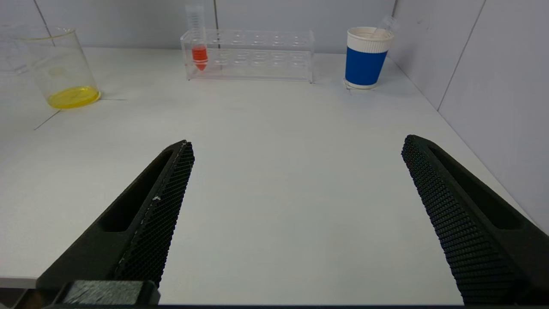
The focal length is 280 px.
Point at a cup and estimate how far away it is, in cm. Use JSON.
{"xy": [369, 46], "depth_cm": 45.1}
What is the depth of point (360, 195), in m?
0.299
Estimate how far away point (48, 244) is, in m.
0.244
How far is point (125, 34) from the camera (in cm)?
65.6
